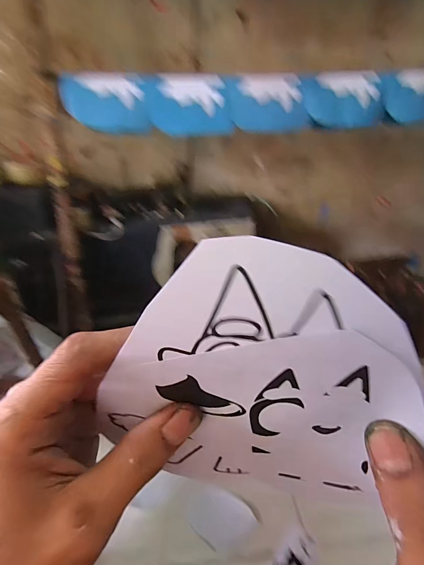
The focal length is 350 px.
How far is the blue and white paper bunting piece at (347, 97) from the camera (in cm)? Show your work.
Endpoints: (303, 100), (381, 100)
Actual size ≈ 18.2 cm
Size in pixels = 381 - 303 = 78 px
Depth = focal length · actual size / size in pixels = 350 · 18.2 / 78 = 81.7 cm
